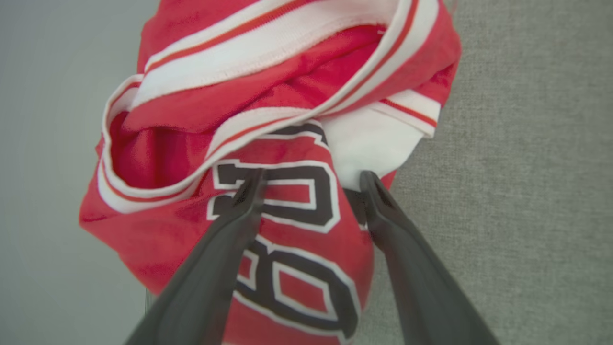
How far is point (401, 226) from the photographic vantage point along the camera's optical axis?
7.6 centimetres

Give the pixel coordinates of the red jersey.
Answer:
(268, 120)

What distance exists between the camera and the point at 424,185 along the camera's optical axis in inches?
4.69

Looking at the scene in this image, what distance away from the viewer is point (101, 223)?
0.328ft

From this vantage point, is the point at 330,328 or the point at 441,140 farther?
the point at 441,140

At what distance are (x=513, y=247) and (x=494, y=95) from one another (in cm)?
7.4

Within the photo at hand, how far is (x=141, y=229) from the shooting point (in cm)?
9.7

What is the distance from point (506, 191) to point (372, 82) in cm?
8.6

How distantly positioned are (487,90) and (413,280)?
10.5cm

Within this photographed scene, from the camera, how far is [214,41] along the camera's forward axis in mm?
97

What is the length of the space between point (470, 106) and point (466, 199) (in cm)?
4.7

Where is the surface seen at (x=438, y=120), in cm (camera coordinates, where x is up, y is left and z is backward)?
(2.3, -6.8, -11.9)

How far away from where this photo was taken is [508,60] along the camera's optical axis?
0.11 m

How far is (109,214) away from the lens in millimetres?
98

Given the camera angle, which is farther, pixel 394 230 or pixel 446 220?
pixel 446 220

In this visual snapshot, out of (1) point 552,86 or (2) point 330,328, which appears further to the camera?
(1) point 552,86

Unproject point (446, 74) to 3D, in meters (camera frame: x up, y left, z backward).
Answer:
(0.042, -0.065, -0.107)

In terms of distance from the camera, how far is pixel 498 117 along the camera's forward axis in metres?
0.11
